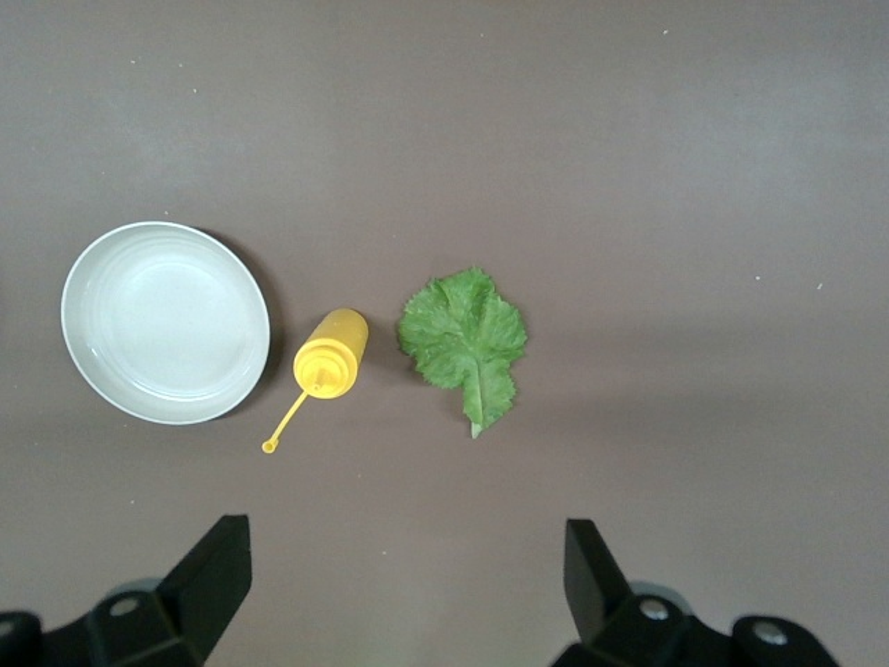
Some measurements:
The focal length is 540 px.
Input: You're looking through the wrist camera. How would you move to aim straight at the yellow squeeze bottle near column 328, row 357?
A: 7.5 centimetres right, 1.6 centimetres up
B: 7.5 centimetres left, 1.6 centimetres up
Output: B
Input: how much do i slide the jaws over and up or down so they're lined up on the leaf near column 461, row 334
A: 2.7 centimetres left, 2.1 centimetres up
B: 2.7 centimetres right, 2.1 centimetres up
C: 2.7 centimetres right, 2.1 centimetres down
D: 2.7 centimetres left, 2.1 centimetres down
Output: B
Input: Distance of the leaf near column 461, row 334 from the lens?
A: 28.6 centimetres
B: 51.2 centimetres
Output: B
